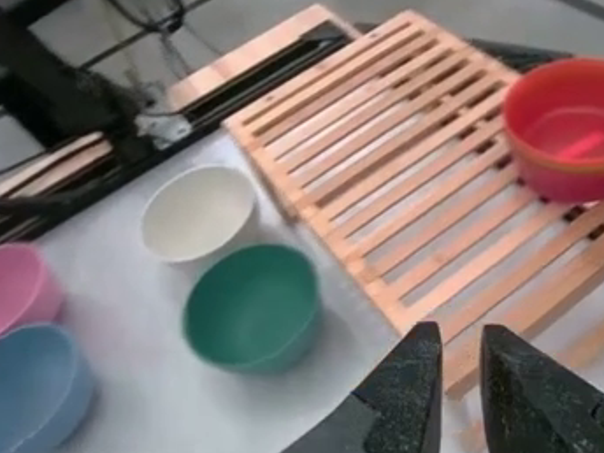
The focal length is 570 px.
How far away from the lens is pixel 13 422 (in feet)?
2.299

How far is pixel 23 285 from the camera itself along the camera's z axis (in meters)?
0.827

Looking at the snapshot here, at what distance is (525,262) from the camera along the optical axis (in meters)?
0.411

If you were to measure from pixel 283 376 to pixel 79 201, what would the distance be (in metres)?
0.502

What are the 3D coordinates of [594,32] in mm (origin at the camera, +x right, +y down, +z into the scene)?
(1149, -772, 2096)

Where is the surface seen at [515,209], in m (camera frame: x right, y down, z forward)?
(0.174, -0.014, 0.442)

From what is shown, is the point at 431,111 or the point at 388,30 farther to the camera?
the point at 388,30

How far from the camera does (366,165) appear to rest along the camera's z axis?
1.788 feet

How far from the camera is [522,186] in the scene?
18.88 inches

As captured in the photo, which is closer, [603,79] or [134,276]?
[603,79]

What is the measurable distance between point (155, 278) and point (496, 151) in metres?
0.512

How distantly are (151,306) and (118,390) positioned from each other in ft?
0.385

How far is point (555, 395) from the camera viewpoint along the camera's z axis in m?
0.068

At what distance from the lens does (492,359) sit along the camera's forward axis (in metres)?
0.085

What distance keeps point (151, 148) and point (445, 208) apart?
594 millimetres

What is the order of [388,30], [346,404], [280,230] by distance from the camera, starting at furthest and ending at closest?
[280,230] > [388,30] > [346,404]

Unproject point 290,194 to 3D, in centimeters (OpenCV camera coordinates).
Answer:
(-0.8, -3.0, 55.2)

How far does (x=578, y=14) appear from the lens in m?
2.197

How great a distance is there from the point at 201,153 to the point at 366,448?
0.941 meters

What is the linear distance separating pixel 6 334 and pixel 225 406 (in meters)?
0.278

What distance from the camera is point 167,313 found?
768mm

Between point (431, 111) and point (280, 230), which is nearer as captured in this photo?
point (431, 111)

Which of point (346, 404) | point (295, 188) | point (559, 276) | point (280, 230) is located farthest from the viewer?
point (280, 230)
